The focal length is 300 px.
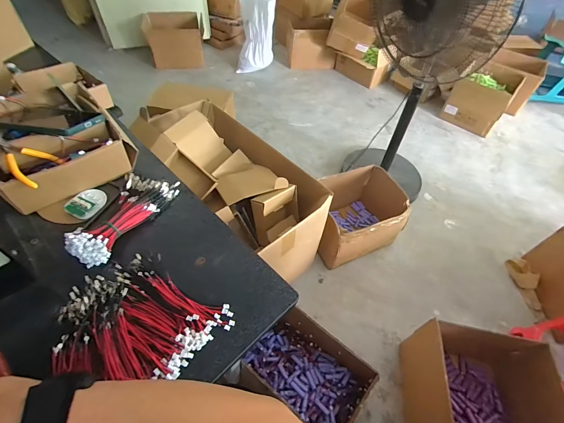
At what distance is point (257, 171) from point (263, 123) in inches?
40.79

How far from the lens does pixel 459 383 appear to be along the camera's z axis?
42.20 inches

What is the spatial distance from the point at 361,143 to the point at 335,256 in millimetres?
1019

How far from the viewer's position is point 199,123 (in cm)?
114.0

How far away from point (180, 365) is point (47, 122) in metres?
0.608

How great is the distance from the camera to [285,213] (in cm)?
109.8

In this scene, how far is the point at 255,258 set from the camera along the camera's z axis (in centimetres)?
46.4

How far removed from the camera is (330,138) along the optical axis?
199.2 centimetres

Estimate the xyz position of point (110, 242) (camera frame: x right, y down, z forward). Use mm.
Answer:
(-248, 45, 439)

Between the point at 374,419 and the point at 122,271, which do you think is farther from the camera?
the point at 374,419

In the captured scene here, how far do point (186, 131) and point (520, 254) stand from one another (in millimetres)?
1666

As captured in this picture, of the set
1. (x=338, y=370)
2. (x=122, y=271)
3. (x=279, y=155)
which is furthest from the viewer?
(x=279, y=155)

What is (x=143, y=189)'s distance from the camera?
20.80 inches

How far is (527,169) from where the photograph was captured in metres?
1.892

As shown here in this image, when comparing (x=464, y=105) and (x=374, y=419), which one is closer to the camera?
(x=374, y=419)

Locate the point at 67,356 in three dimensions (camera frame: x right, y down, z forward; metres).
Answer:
(-0.254, 0.172, 0.359)

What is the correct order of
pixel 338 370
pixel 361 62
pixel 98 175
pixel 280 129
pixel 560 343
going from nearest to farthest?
pixel 98 175 → pixel 338 370 → pixel 560 343 → pixel 280 129 → pixel 361 62

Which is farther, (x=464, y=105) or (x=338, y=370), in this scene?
(x=464, y=105)

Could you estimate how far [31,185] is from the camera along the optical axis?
43.5 cm

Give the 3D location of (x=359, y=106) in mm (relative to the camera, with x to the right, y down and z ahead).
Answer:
(611, -828, 2392)

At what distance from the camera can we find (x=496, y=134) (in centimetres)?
216.3

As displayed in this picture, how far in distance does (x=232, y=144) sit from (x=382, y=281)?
873mm

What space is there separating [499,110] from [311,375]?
7.077 ft
